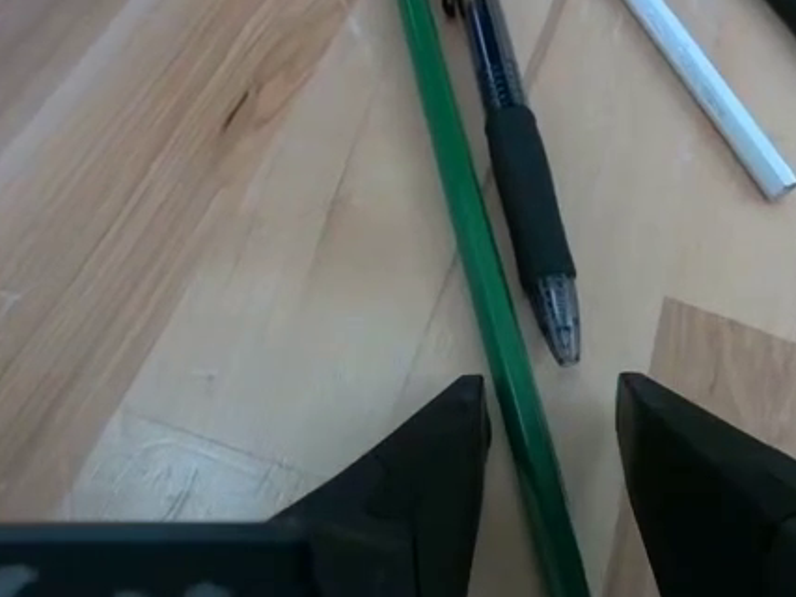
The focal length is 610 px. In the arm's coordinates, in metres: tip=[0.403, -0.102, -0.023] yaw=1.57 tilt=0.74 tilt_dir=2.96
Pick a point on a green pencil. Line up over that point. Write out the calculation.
Green pencil: pixel (513, 381)
Where the gripper would land: (544, 403)
Error right in the image ≈ -0.008 m
Error up in the image ≈ -0.001 m
Image right, in the arm's axes = (cos(yaw), sin(yaw)) = (cos(1.57), sin(1.57)) = (0.001, 1.000)
Image up, in the arm's axes = (-sin(yaw), cos(yaw)) = (-1.000, 0.001)
Move = error right · image right + error up · image up = -0.008 · (0.001, 1.000) + (-0.001) · (-1.000, 0.001) = (0.001, -0.008) m
Target = tip + move = (0.403, -0.102) + (0.001, -0.008) = (0.404, -0.110) m
Distance to move = √(0.001² + (-0.008)²) = 0.008 m
Lined up to begin with (within 0.02 m)? 0.008 < 0.02, so yes
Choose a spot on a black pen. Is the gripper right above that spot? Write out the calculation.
Black pen: pixel (554, 312)
Where the gripper would land: (544, 403)
Error right in the image ≈ -0.002 m
Error up in the image ≈ 0.010 m
Image right, in the arm's axes = (cos(yaw), sin(yaw)) = (cos(1.57), sin(1.57)) = (0.001, 1.000)
Image up, in the arm's axes = (-sin(yaw), cos(yaw)) = (-1.000, 0.001)
Move = error right · image right + error up · image up = -0.002 · (0.001, 1.000) + 0.010 · (-1.000, 0.001) = (-0.010, -0.002) m
Target = tip + move = (0.403, -0.102) + (-0.010, -0.002) = (0.393, -0.104) m
Distance to move = √((-0.010)² + (-0.002)²) = 0.010 m
Lined up (within 0.02 m)? 0.010 < 0.02, so yes
